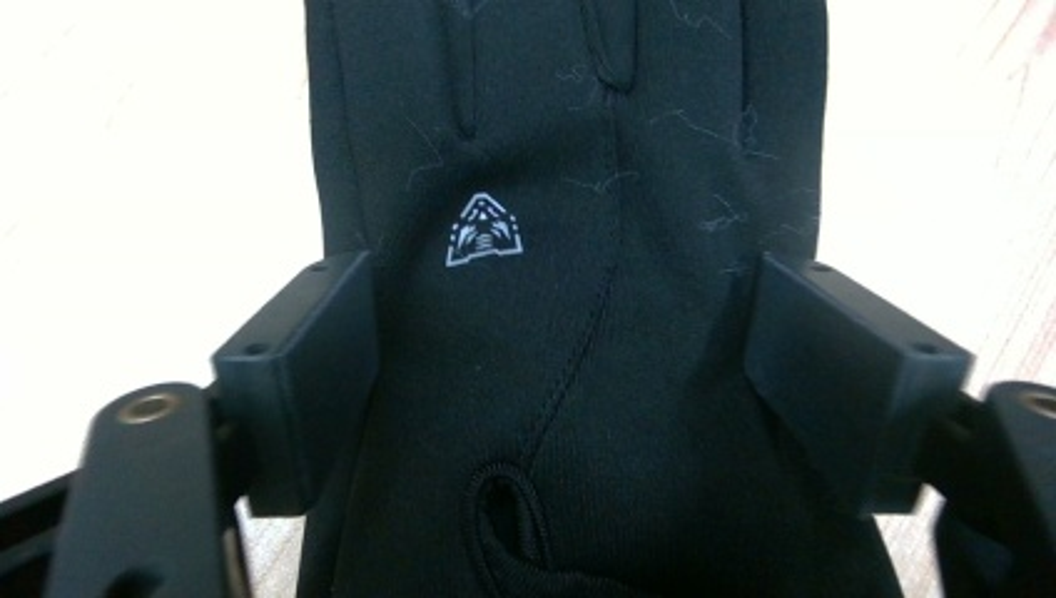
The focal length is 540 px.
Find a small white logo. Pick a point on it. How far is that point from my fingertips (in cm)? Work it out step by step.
Where the fingertips would meet: pixel (552, 275), depth ≈ 10.8 cm
Small white logo: pixel (486, 232), depth ≈ 10.2 cm
Ahead = object depth - fingertip depth = 10.2 - 10.8 = -0.6 cm
Right of the fingertips ≈ -1.3 cm
Down from the fingertips ≈ -0.8 cm
Total distance = √(ahead² + right² + down²) = √((-0.6)² + (-1.3)² + (-0.8)²) = 1.6 cm
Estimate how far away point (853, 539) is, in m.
0.09
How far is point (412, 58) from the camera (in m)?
0.11
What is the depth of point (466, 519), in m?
0.09
